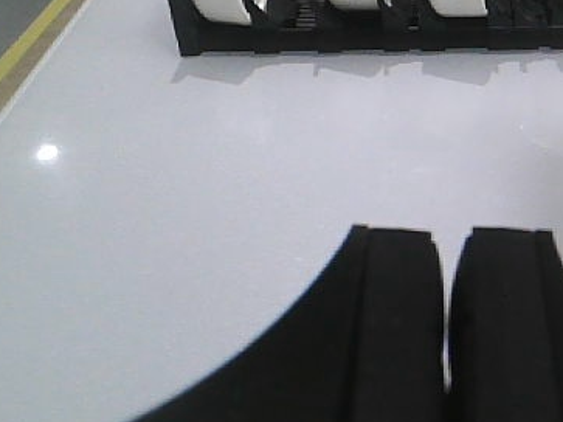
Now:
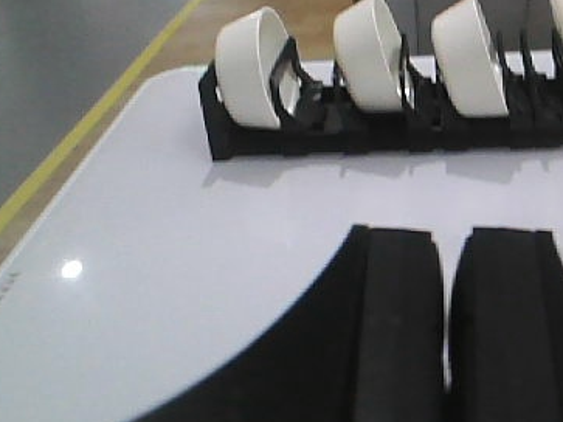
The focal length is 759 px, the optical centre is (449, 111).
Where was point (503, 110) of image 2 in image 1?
[481, 10]
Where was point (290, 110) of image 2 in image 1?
[261, 6]
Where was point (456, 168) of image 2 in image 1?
[433, 68]
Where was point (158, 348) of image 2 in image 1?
[132, 241]
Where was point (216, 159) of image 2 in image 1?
[184, 54]
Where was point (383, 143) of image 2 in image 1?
[359, 41]
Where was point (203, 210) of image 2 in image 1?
[175, 104]
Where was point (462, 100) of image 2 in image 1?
out of view
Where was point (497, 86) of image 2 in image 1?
out of view
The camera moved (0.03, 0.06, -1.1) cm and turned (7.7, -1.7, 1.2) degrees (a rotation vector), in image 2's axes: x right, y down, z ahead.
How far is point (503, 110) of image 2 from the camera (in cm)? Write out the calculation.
Match in image 1: (481, 10)
Lens distortion: small
Corrected for the turn = (481, 10) rotated by (-7.7, 1.7, -1.2) degrees = (502, 112)
Disparity in y = 112 − 110 = 2 px, too small to triangulate
Depth ≈ 69.9 cm
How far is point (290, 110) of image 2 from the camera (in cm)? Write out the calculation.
Match in image 1: (261, 6)
Lens distortion: small
Corrected for the turn = (261, 6) rotated by (-7.7, 1.7, -1.2) degrees = (285, 113)
Disparity in x = 285 − 290 = -5 px, too small to triangulate
Depth ≈ 73.2 cm
